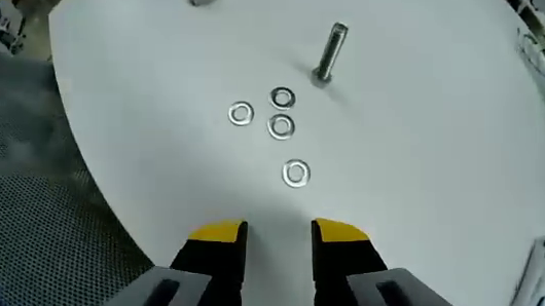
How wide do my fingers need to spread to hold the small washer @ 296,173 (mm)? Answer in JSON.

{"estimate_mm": 19}

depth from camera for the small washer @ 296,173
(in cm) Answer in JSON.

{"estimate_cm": 15}

